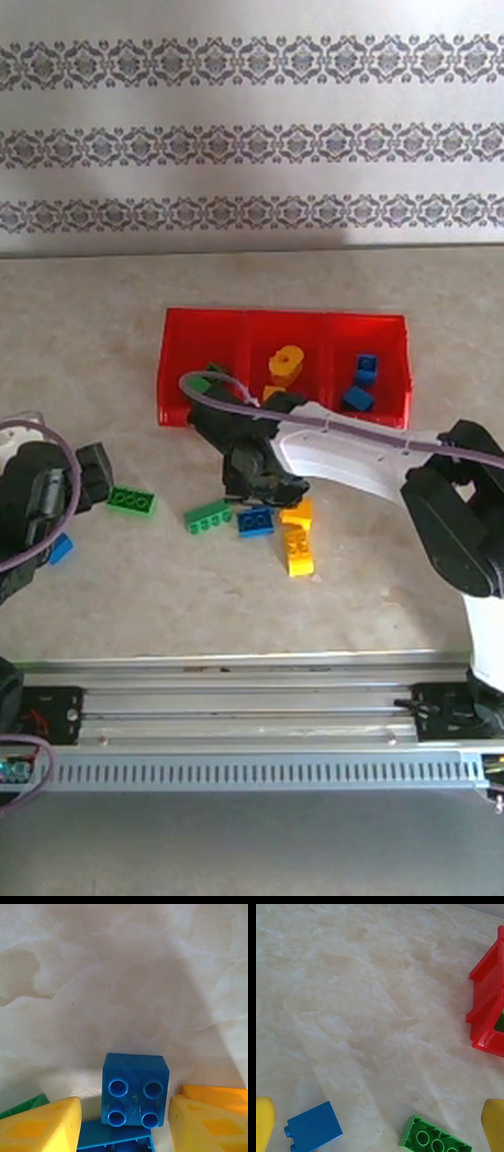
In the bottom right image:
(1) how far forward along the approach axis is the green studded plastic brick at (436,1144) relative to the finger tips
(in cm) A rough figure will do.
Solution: approx. 6 cm
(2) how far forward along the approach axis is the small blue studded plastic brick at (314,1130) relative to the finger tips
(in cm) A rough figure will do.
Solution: approx. 5 cm
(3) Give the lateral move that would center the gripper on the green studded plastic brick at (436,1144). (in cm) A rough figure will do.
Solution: 6 cm right
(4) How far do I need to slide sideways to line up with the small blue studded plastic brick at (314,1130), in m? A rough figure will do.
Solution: 0.05 m left
